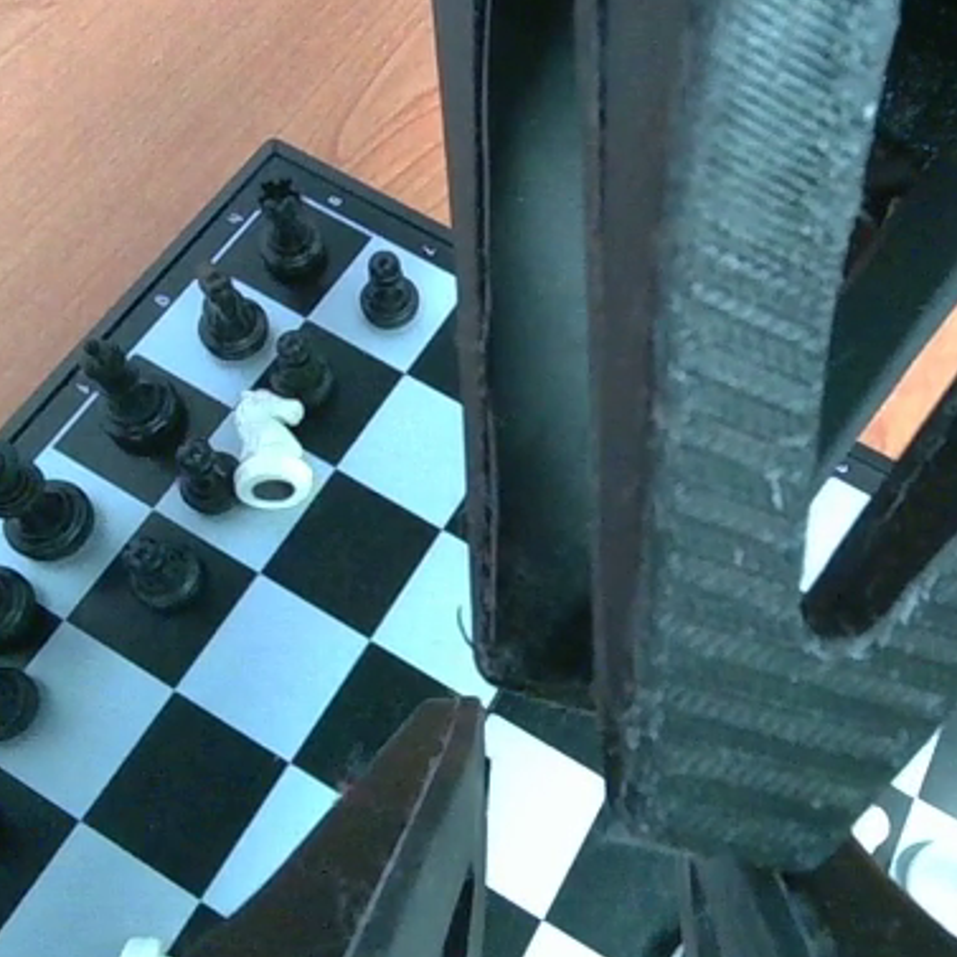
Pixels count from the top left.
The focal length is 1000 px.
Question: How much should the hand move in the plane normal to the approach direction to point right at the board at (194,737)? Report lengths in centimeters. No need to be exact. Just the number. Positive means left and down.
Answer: [9, 9]

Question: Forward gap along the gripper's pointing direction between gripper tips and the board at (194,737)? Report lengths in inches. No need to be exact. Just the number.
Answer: 4

